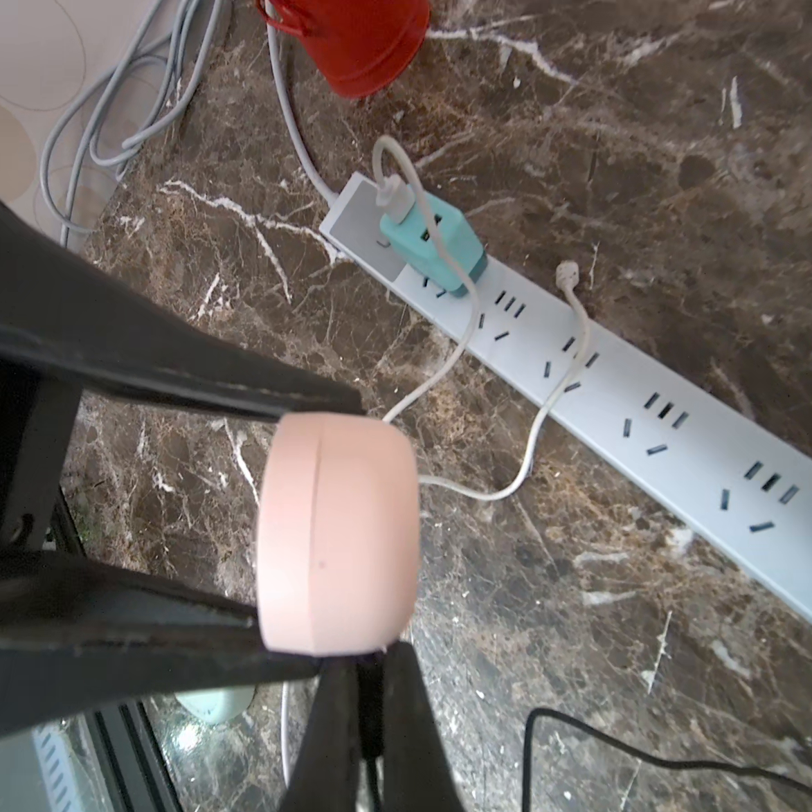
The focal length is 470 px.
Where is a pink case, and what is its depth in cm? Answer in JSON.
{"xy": [338, 510], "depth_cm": 7.0}
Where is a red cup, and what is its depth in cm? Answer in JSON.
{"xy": [361, 32], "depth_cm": 30.9}
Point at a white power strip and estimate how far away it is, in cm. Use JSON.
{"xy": [729, 479], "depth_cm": 18.0}
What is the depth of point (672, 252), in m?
0.23
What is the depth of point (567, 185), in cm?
26.5
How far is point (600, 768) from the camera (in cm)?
20.9
